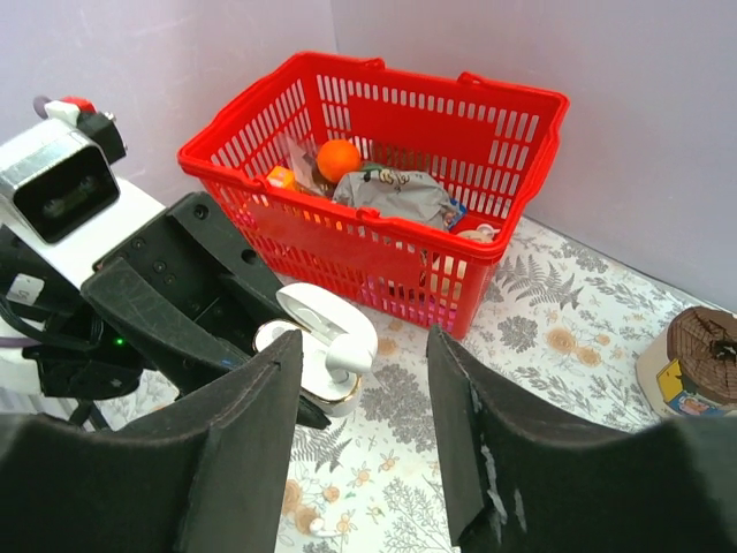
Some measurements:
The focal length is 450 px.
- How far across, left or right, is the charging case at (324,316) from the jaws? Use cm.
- Left: 1.8 centimeters.
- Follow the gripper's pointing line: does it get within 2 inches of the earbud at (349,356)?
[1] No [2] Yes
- [2] Yes
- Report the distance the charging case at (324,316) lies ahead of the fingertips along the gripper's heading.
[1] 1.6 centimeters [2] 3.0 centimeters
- [2] 3.0 centimeters
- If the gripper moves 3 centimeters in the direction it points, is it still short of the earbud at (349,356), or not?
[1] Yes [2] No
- [2] No
